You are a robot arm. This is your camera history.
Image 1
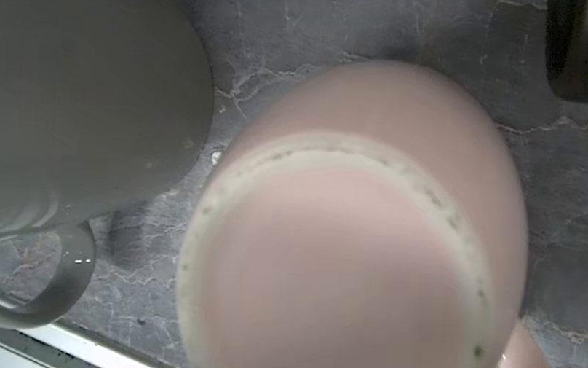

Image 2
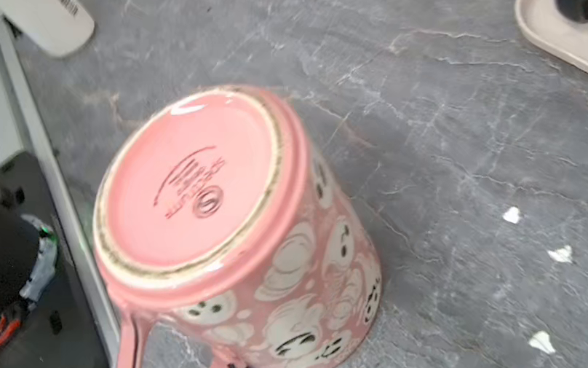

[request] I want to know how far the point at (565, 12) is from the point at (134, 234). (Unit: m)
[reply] 0.243 m
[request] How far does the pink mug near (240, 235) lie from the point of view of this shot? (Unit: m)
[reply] 0.164 m
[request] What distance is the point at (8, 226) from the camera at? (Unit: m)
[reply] 0.319 m
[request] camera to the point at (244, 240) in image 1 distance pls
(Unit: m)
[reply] 0.088 m
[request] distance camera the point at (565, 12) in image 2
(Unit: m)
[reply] 0.254 m
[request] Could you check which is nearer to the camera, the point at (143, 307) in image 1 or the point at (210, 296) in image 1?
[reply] the point at (210, 296) in image 1
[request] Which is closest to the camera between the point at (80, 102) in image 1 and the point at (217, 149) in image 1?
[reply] the point at (80, 102) in image 1
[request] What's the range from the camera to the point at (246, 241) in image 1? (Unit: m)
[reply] 0.088 m
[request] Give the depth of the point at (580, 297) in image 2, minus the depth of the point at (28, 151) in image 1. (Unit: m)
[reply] 0.090 m
